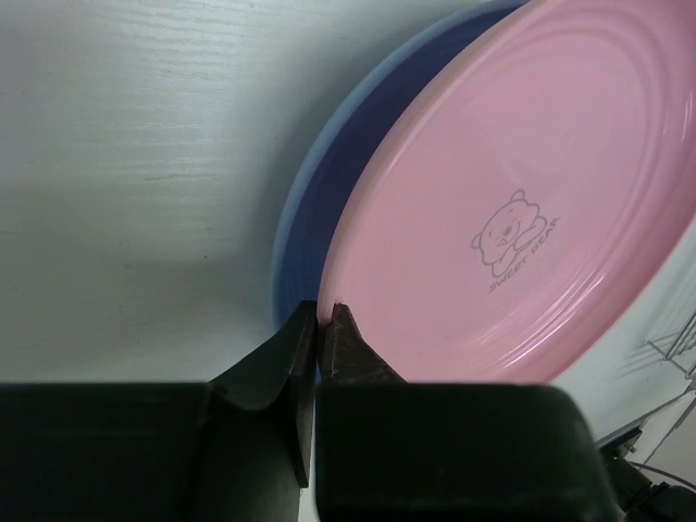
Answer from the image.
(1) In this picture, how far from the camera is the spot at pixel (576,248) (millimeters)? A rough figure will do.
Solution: 222 millimetres from the camera.
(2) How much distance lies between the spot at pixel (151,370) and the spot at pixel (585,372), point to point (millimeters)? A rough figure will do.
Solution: About 431 millimetres, straight-line.
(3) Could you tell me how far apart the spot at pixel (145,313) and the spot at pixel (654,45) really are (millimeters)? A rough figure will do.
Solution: Approximately 216 millimetres.
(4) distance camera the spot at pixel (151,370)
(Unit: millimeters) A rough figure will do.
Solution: The camera is 171 millimetres from the spot at pixel (151,370).
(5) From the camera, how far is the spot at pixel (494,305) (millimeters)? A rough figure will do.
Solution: Approximately 218 millimetres.
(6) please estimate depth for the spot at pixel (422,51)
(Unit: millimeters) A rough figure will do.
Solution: Roughly 151 millimetres from the viewpoint.
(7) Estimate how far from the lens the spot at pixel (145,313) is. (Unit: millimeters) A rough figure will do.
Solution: Approximately 157 millimetres.
